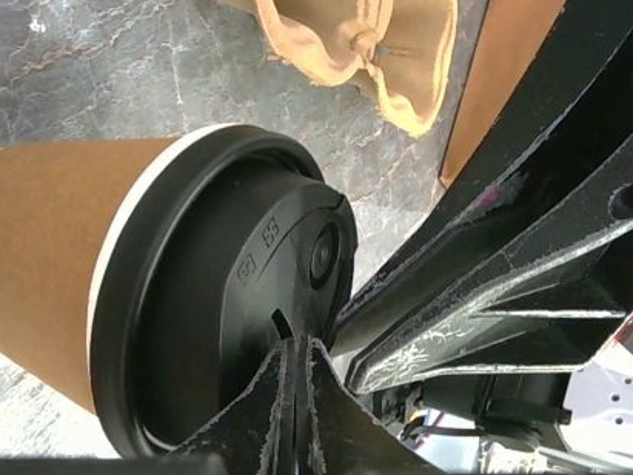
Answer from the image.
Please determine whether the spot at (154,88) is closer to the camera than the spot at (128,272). no
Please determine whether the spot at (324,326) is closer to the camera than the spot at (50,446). yes
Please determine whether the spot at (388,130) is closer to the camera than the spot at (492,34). yes
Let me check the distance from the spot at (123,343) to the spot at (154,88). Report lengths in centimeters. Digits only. 15.3
